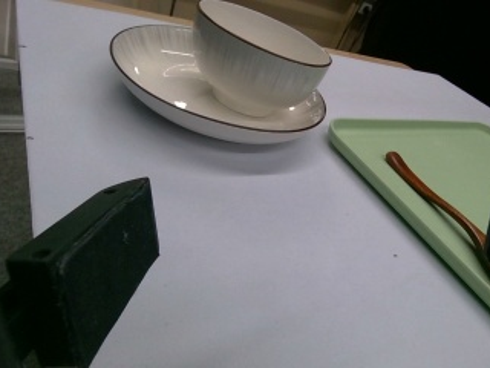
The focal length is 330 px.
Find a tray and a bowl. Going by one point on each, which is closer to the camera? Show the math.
Tray: at (458, 154), depth ≈ 41.5 cm
Bowl: at (262, 63), depth ≈ 23.2 cm
Comparison: 23.2 < 41.5
Answer: bowl
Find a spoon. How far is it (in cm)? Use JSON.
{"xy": [395, 161], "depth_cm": 32.1}
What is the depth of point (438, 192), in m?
0.317
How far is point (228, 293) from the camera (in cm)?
16.5
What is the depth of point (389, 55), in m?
1.638
